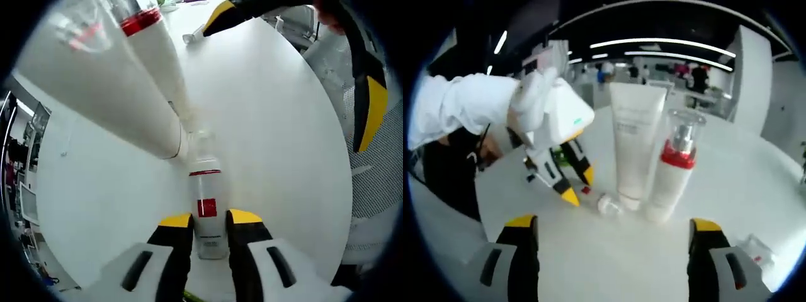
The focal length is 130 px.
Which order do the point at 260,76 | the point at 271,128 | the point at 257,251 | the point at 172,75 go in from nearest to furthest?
the point at 257,251
the point at 172,75
the point at 271,128
the point at 260,76

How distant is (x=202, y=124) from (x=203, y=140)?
0.025 meters

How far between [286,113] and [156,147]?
0.160 meters

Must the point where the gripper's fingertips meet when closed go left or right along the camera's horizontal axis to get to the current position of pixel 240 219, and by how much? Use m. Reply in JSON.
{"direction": "right", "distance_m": 0.028}

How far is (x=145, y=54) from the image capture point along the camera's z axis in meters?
0.064

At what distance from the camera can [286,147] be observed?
0.132 metres

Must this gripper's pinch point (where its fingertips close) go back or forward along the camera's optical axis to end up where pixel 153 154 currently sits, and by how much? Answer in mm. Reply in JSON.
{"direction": "back", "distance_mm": 29}

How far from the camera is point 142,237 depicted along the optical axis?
12.3 cm

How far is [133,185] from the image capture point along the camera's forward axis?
144 mm

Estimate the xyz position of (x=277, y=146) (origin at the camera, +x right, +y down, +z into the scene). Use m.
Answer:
(0.083, -0.006, 0.134)

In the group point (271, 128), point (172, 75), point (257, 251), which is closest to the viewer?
point (257, 251)

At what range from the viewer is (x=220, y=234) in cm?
9.1

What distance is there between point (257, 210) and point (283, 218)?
1.29 inches

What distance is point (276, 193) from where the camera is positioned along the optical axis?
120 millimetres

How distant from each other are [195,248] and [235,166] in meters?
0.099

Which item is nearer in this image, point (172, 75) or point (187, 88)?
point (172, 75)

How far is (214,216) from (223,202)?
1.4 cm

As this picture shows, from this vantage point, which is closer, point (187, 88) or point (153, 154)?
point (153, 154)

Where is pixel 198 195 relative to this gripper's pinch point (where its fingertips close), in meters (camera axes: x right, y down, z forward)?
(-0.002, -0.015, -0.020)

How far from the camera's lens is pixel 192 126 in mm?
155

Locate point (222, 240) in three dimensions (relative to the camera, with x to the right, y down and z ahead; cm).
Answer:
(1.5, 7.2, 9.0)

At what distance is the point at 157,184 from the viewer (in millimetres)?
141

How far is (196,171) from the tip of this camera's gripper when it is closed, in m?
0.036

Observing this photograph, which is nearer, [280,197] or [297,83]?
[280,197]

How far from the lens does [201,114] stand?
159 millimetres

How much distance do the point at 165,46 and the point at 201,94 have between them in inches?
4.01

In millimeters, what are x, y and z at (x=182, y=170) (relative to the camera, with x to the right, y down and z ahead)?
(-23, 21, 141)
